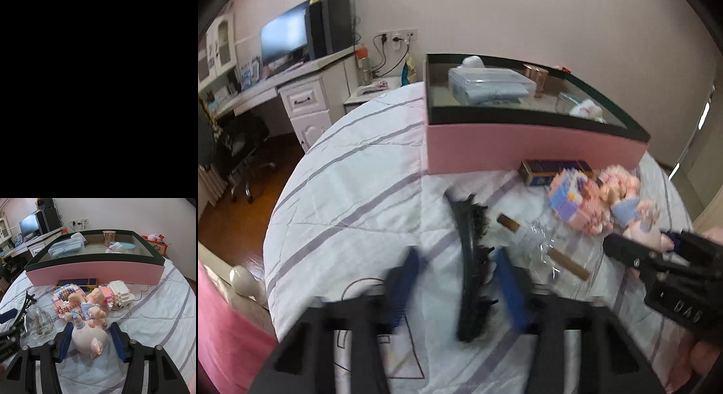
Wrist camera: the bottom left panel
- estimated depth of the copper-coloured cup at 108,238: 26.3 centimetres
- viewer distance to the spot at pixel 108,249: 17.2 centimetres
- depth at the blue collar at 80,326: 8.8 centimetres
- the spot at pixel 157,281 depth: 15.2 centimetres
